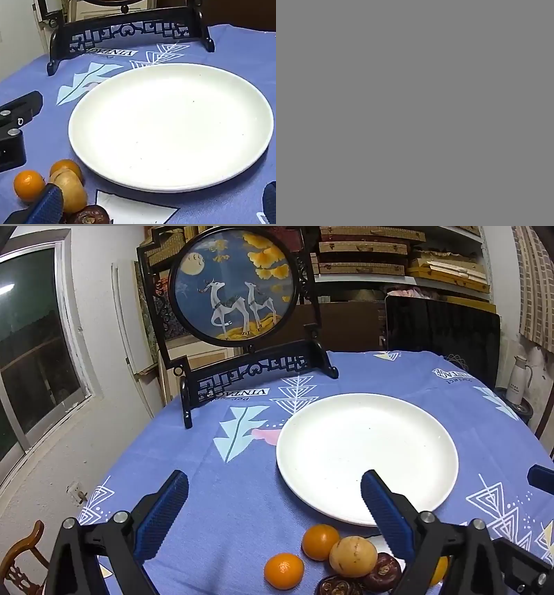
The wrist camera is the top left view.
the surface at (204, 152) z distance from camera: 273 mm
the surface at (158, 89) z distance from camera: 396 mm
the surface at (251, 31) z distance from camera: 626 mm
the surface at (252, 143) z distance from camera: 259 mm
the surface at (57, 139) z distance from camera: 341 mm
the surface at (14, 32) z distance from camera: 1325 mm
